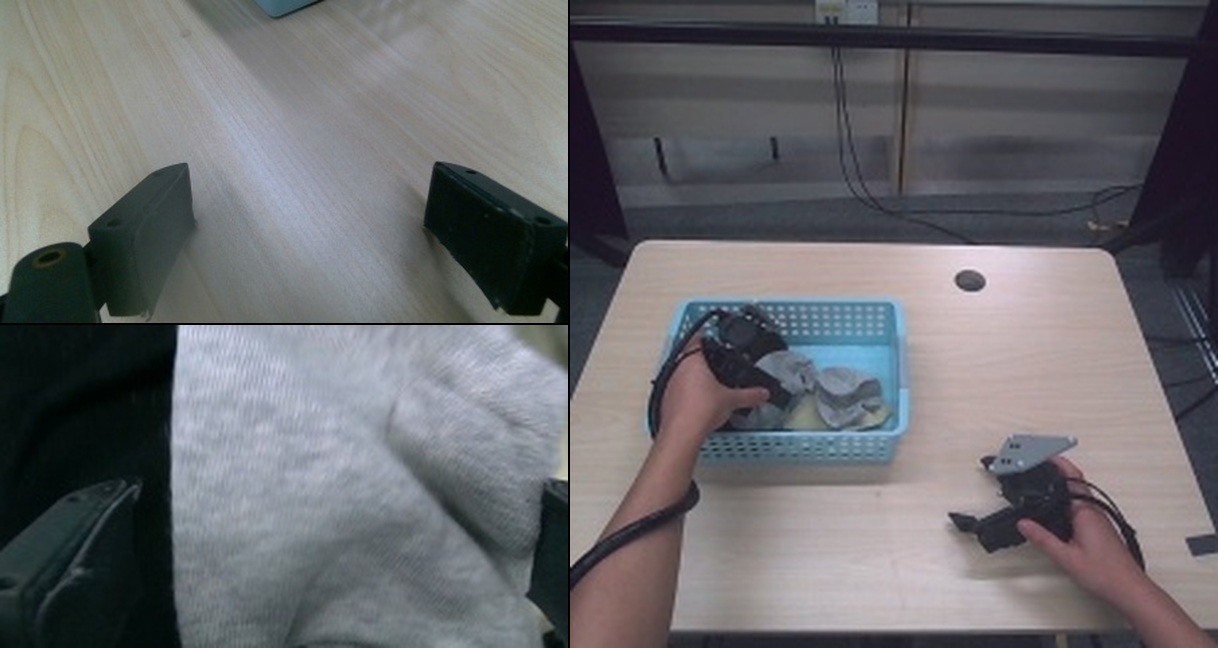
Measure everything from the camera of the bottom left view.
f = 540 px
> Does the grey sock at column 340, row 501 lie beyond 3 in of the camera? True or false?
True.
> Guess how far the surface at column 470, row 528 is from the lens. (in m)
0.098 m.
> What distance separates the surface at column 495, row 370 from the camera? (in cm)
10.4 cm.
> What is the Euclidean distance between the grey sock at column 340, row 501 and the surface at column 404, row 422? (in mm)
22 mm.
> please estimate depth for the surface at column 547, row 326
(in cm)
11.4 cm.
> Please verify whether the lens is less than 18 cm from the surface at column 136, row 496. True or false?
True.
